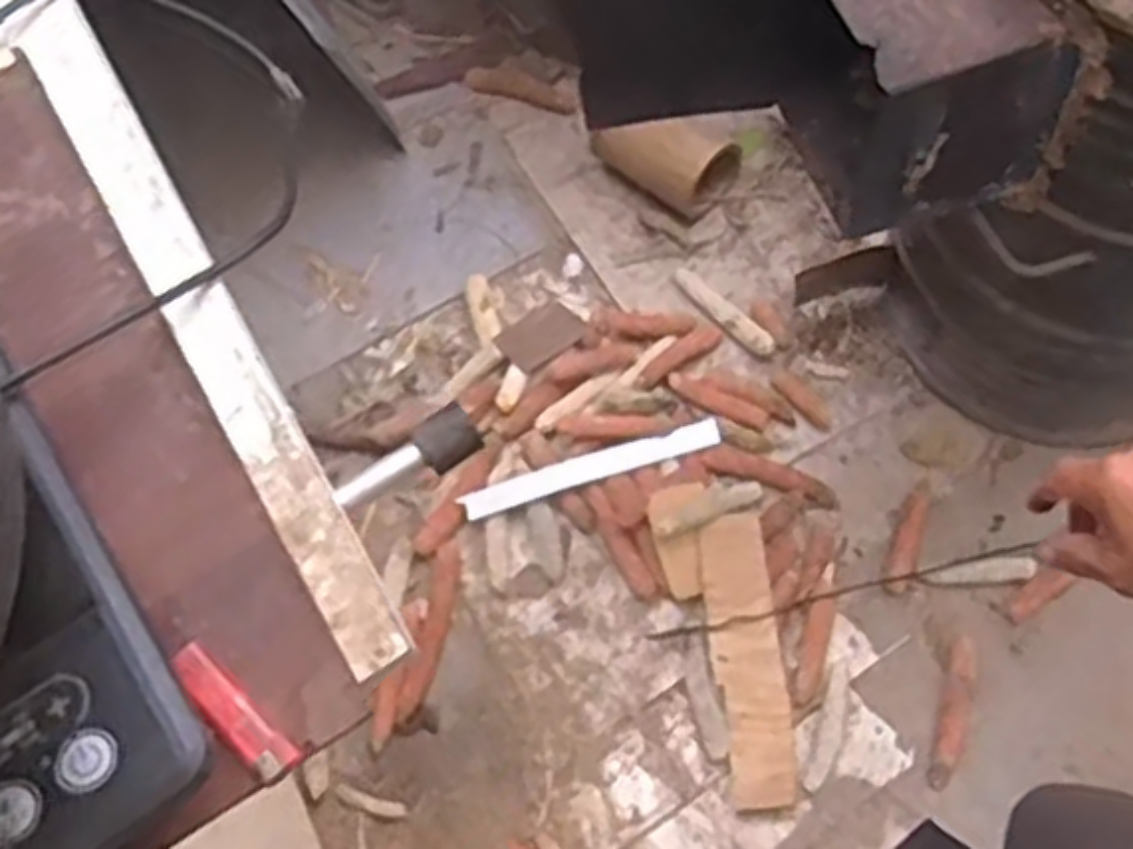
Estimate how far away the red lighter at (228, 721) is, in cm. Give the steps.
Opposite edges: (176, 654), (287, 774)
Actual size: about 7.4 cm
Size in the image = sqrt((287 - 176)^2 + (774 - 654)^2) = 163 px
Focal length: about 1210 px
Distance from the camera = focal length * actual size / size in the image = 1210 * 7.4 / 163 = 54.9 cm
